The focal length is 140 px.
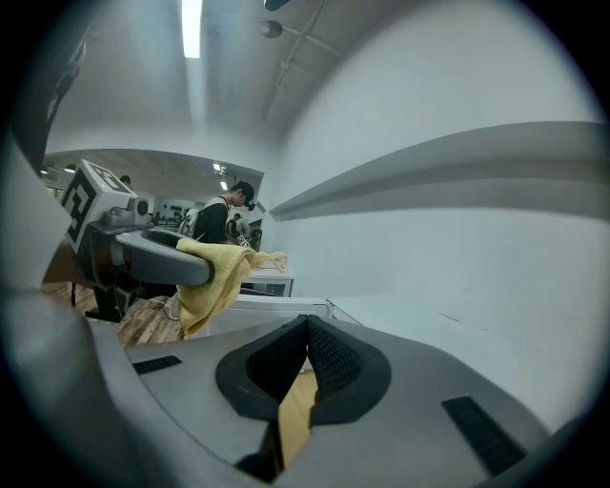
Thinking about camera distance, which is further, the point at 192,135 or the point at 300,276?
the point at 192,135

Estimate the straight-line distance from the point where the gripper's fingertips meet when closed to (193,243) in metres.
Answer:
0.124

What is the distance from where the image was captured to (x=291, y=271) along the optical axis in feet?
4.848

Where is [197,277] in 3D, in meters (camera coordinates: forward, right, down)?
(0.112, -0.100, 0.032)

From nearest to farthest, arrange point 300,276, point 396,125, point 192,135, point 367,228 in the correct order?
1. point 396,125
2. point 367,228
3. point 300,276
4. point 192,135

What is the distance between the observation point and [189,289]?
0.398ft

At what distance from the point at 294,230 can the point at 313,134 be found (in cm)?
93.1

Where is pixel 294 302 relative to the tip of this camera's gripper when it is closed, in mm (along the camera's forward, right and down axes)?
(227, -23, 91)

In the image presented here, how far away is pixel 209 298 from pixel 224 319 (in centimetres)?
22.7

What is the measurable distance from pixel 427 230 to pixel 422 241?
0.043 m

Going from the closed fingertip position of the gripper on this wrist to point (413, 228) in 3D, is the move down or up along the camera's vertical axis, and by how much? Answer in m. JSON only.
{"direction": "up", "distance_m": 0.108}

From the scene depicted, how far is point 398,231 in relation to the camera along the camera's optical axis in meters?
0.518

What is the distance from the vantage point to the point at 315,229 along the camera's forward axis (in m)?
1.143

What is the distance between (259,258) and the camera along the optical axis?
0.474 feet

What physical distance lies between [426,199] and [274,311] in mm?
608

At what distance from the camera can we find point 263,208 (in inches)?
92.01

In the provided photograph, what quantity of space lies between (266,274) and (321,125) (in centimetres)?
137.5

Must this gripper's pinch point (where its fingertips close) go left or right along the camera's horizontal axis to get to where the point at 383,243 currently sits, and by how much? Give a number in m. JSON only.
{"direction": "right", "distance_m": 0.335}

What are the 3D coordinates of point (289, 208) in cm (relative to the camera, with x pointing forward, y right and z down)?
(177.2, -22.4, -43.9)

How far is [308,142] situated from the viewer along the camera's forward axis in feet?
3.714

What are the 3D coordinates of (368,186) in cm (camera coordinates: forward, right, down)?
(68.6, 31.7, -29.5)

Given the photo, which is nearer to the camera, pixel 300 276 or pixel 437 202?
pixel 437 202

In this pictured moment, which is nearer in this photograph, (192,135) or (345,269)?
(345,269)

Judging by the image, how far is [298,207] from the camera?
1.512m

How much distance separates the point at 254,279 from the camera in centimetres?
124.3

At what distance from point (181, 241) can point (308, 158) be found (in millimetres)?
1172

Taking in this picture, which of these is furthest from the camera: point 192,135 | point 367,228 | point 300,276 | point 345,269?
point 192,135
